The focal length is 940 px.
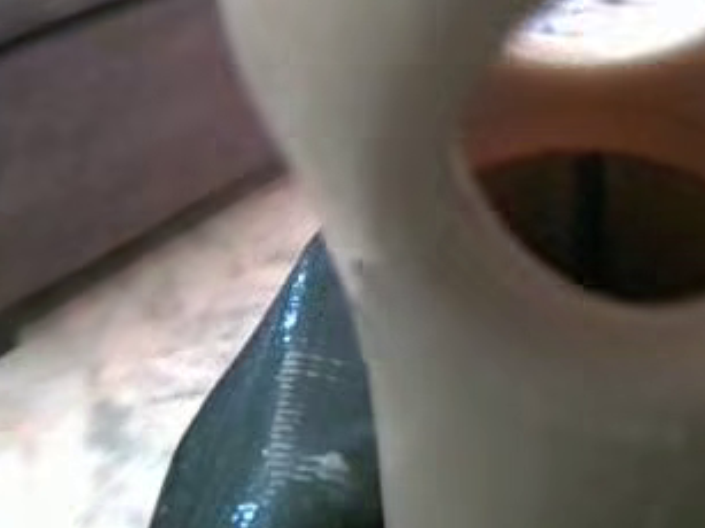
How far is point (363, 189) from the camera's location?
52mm

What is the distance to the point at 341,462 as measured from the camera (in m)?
0.06

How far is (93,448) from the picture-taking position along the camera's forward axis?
111.5cm

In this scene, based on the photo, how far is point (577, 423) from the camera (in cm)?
5.1

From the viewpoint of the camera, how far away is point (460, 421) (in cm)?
5.4

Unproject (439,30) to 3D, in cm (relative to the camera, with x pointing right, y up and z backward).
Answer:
(0.4, 1.2, -4.7)

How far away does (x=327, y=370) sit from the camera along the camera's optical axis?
0.229 ft

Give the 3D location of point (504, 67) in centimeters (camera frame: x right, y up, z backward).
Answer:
(1.0, 1.2, -5.7)

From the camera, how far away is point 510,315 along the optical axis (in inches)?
2.03

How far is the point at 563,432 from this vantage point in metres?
0.05

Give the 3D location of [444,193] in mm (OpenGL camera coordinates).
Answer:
(5, 4, -52)

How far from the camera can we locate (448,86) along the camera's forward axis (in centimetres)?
4.9
